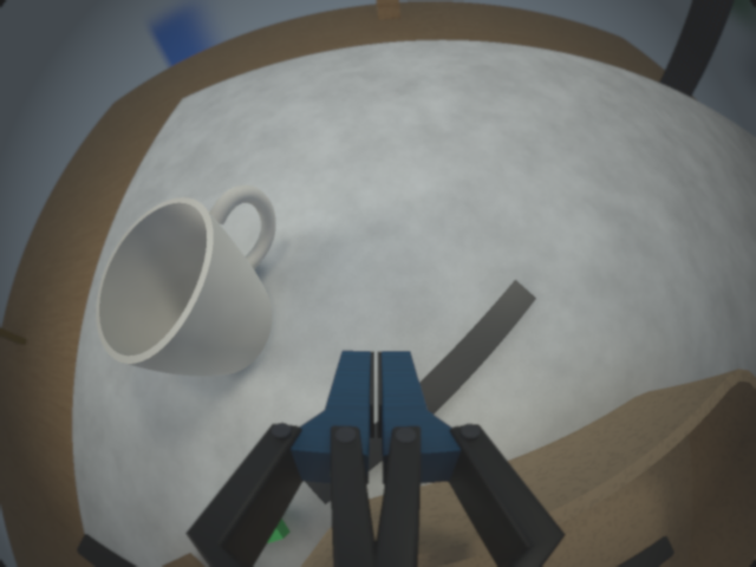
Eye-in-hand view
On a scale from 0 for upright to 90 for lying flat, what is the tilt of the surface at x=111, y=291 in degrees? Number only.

0

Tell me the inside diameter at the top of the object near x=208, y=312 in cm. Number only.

7.9

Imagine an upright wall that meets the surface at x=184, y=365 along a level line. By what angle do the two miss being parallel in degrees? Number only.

3

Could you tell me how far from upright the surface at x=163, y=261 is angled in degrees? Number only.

4

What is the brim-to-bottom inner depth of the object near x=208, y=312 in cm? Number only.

7.5

